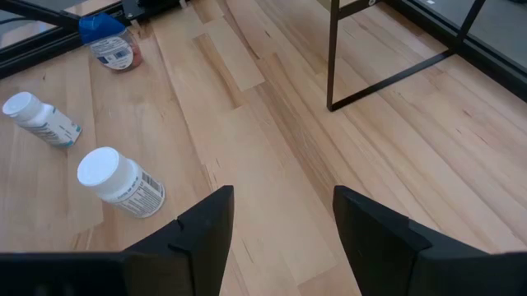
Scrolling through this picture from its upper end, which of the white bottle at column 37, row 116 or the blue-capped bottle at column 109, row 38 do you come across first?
the blue-capped bottle

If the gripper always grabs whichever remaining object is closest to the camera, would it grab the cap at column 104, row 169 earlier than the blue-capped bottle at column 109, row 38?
yes

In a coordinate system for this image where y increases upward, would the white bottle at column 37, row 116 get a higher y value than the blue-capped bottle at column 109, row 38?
no

